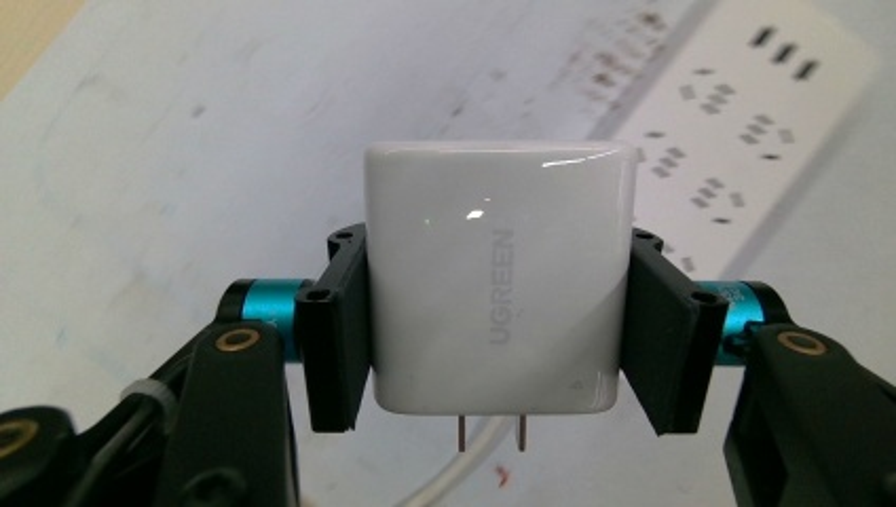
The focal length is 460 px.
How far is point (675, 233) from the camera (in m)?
0.227
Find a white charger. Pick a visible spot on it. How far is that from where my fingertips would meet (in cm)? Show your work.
Where the fingertips would meet: at (487, 284), depth ≈ 11.4 cm
White charger: at (499, 216), depth ≈ 8.6 cm
Forward = object depth − fingertip depth = 8.6 − 11.4 = -2.8 cm
Right of the fingertips ≈ 0.0 cm
Down from the fingertips ≈ -1.4 cm
Straight-line distance = √(forward² + right² + down²) = √((-2.8)² + 0.0² + (-1.4)²) = 3.1 cm
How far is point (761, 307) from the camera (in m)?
0.082
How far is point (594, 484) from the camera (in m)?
0.250
